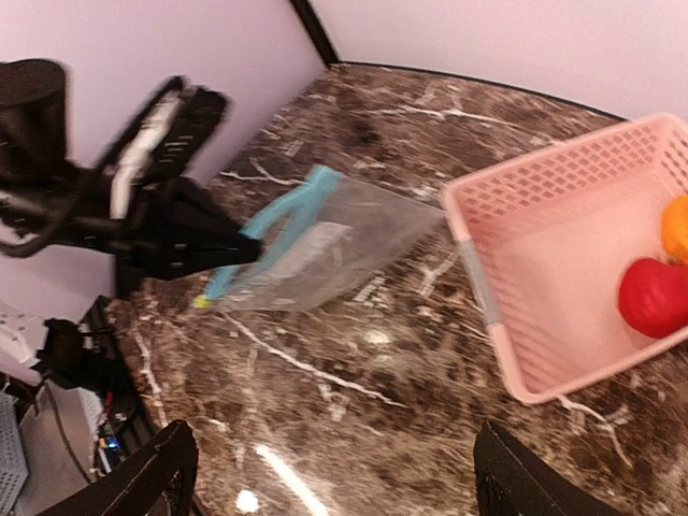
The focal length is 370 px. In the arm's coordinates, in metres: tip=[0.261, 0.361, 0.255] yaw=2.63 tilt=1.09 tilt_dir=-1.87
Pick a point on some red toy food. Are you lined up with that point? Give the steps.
Red toy food: at (653, 290)
Spot straight below the gripper: (442, 464)
Error right in the picture ≈ 0.200 m
Error up in the picture ≈ 0.092 m
Picture right, in the arm's axes = (cos(yaw), sin(yaw)) = (cos(2.63), sin(2.63)) = (-0.872, 0.490)
Picture up, in the arm's axes = (-sin(yaw), cos(yaw)) = (-0.490, -0.872)
Move = error right × picture right + error up × picture up = 0.200 × (-0.872, 0.490) + 0.092 × (-0.490, -0.872) = (-0.219, 0.018) m
New position = tip + move = (0.261, 0.361) + (-0.219, 0.018) = (0.042, 0.379) m
Distance to move = √((-0.219)² + 0.018²) = 0.220 m
Lined up (within 0.02 m)? 0.220 ≥ 0.02, so no
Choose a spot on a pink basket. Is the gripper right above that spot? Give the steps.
Pink basket: at (550, 225)
Spot straight below the gripper: (442, 464)
Error right in the picture ≈ 0.153 m
Error up in the picture ≈ 0.218 m
Picture right, in the arm's axes = (cos(yaw), sin(yaw)) = (cos(2.63), sin(2.63)) = (-0.872, 0.490)
Picture up, in the arm's axes = (-sin(yaw), cos(yaw)) = (-0.490, -0.872)
Move = error right × picture right + error up × picture up = 0.153 × (-0.872, 0.490) + 0.218 × (-0.490, -0.872) = (-0.240, -0.115) m
New position = tip + move = (0.261, 0.361) + (-0.240, -0.115) = (0.021, 0.246) m
Distance to move = √((-0.240)² + (-0.115)²) = 0.266 m
Lined up (within 0.02 m)? 0.266 ≥ 0.02, so no
